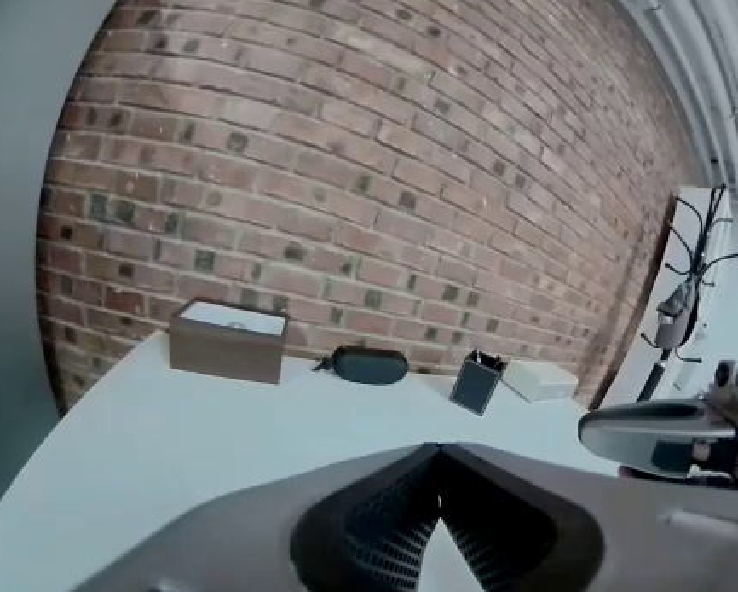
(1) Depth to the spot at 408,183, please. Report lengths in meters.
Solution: 0.540
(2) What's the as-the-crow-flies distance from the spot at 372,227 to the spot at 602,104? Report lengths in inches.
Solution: 37.2
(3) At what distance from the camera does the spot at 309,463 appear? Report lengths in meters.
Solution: 0.312
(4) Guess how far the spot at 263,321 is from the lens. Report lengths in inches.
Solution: 20.2
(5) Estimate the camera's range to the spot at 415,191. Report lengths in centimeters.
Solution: 54.9
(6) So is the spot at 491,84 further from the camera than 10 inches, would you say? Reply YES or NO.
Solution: YES
